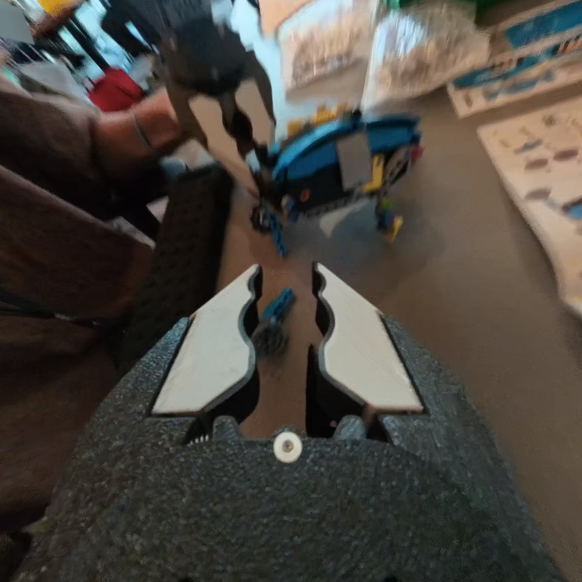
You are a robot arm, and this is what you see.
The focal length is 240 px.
Say which is more distant from the camera: the spot at (410, 252) or the spot at (240, 440).
1) the spot at (410, 252)
2) the spot at (240, 440)
Answer: 1
Report the depth value at the spot at (427, 272).
1) 110 mm
2) 30 mm
3) 58 mm
4) 210 mm
Answer: 4
How far would I have to move to get from the spot at (410, 252) to the spot at (303, 266) in a straight line?
1) 269 mm
2) 103 mm
3) 63 mm
4) 166 mm
Answer: 2
Along the viewing direction, how far away is the spot at (540, 44)?
1) 128 mm
2) 258 mm
Answer: 2
What's the range from the camera to the spot at (298, 385)?
1) 99 mm
2) 212 mm
Answer: 2
Which one is closer up, the spot at (303, 266) or the spot at (44, 217)?
1) the spot at (303, 266)
2) the spot at (44, 217)
Answer: 1
